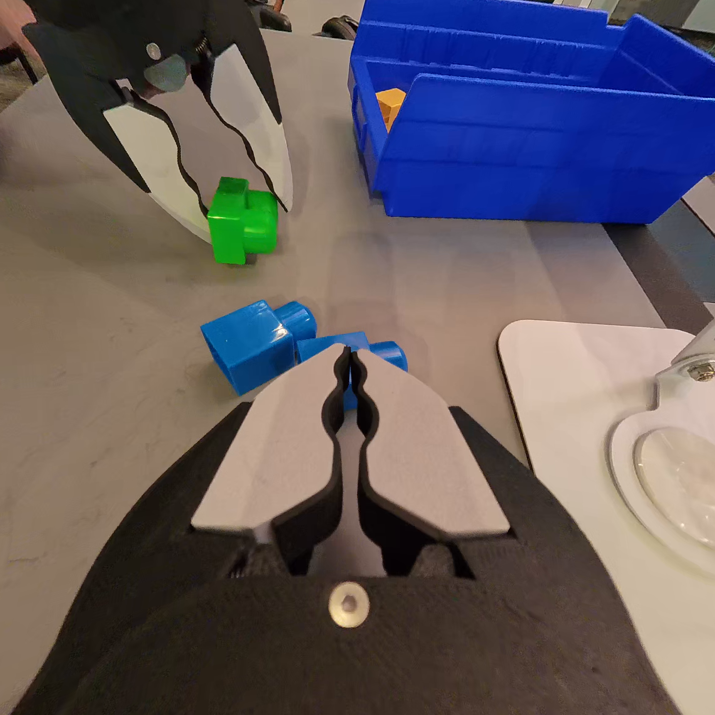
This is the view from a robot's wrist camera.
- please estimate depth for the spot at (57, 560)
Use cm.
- Approximately 13.5 centimeters.
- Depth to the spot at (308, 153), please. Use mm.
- The spot at (308, 153) sits about 344 millimeters away.
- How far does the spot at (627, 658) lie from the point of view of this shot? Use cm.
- About 4.8 centimeters from the camera.
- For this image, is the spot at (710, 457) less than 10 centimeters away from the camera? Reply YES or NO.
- NO
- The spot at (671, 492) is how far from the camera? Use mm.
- It's about 174 millimeters away.
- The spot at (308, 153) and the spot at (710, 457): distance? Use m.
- Close to 0.390 meters.
